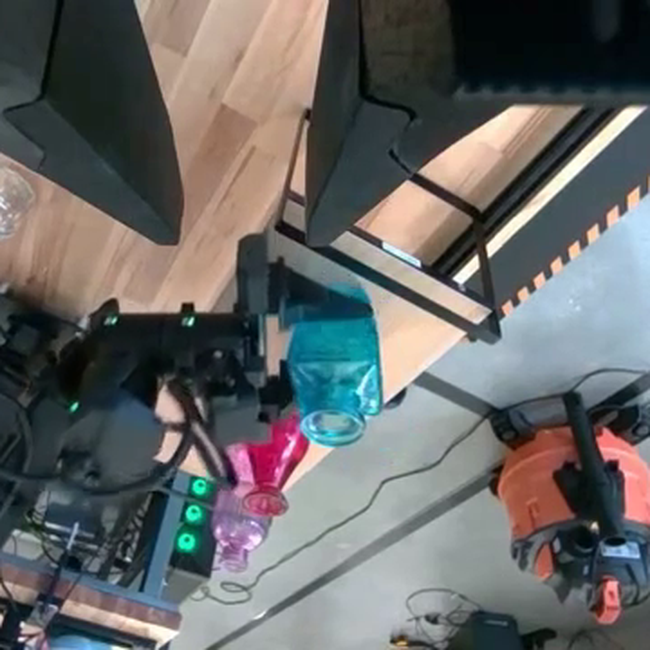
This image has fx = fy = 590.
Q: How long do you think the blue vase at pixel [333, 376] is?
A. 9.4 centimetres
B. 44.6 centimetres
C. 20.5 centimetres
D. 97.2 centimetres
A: A.
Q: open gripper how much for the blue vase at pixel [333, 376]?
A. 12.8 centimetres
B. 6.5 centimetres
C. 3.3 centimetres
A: B.
